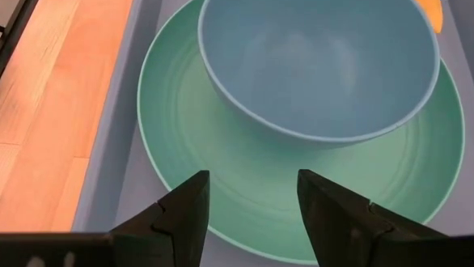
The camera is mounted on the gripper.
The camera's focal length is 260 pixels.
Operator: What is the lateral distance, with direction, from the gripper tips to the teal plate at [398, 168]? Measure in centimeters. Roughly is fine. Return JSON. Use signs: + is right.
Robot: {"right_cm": 12}
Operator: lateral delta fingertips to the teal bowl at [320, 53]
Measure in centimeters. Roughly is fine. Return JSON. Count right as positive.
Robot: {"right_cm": 7}
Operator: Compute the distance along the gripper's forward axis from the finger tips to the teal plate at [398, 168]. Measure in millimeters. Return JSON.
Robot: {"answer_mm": 82}
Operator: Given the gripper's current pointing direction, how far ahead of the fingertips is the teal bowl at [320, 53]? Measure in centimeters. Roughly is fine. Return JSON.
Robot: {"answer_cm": 13}
